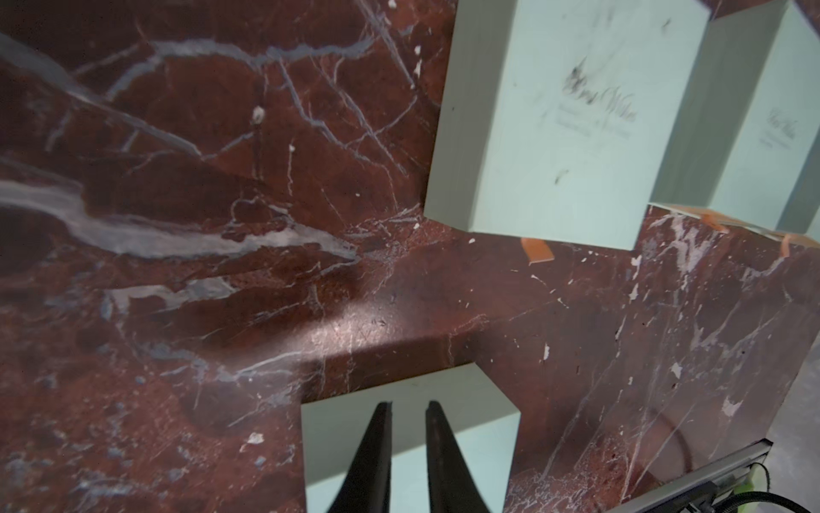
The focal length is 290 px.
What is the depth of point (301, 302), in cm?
11.4
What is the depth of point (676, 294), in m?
0.23
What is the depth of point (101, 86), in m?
0.08
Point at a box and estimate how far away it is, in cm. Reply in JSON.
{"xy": [568, 75], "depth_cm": 9.3}
